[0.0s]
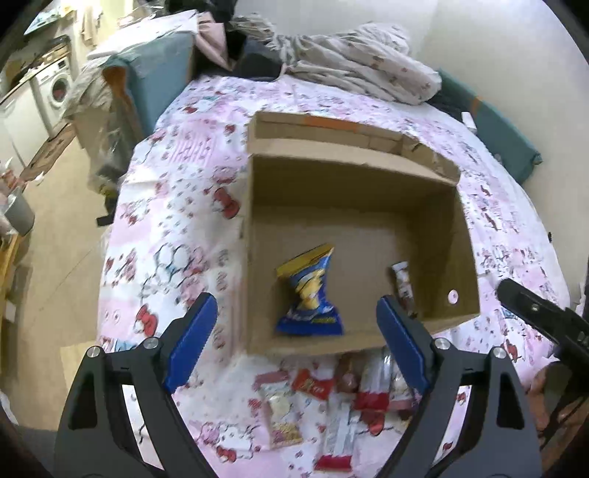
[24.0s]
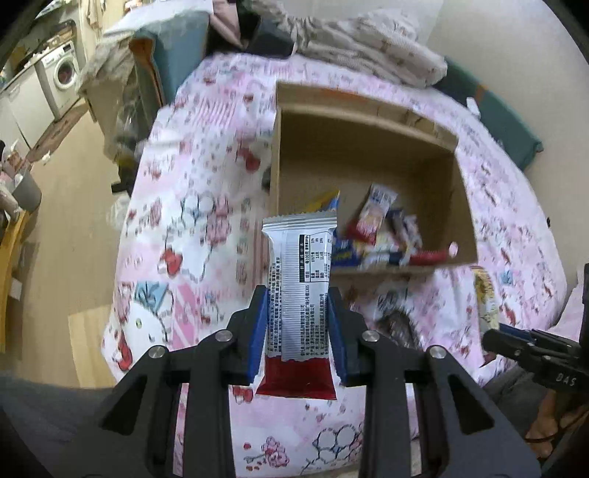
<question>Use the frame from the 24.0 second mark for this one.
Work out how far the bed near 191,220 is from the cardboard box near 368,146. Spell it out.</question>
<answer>Eleven inches</answer>
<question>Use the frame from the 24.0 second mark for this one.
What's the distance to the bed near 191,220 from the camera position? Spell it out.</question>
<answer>Twelve inches</answer>
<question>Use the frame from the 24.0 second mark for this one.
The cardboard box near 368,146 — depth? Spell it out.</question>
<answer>Twelve inches</answer>
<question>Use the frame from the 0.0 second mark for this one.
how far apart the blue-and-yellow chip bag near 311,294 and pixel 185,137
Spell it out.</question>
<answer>Sixteen inches</answer>
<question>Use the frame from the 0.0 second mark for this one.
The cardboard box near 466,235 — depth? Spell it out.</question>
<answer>Nine inches</answer>
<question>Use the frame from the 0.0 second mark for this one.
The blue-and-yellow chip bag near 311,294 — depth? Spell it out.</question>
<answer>Nine inches</answer>
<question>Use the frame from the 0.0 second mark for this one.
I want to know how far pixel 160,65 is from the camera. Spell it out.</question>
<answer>Fourteen inches</answer>
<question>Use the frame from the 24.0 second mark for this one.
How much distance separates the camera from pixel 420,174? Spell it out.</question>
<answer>Fourteen inches</answer>
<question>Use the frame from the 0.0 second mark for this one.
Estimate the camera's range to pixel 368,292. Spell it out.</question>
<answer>Eleven inches</answer>
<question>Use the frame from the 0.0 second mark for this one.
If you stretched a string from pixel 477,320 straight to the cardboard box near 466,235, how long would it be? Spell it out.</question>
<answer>Seven inches</answer>
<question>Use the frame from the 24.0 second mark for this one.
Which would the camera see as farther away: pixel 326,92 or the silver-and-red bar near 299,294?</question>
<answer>Pixel 326,92</answer>
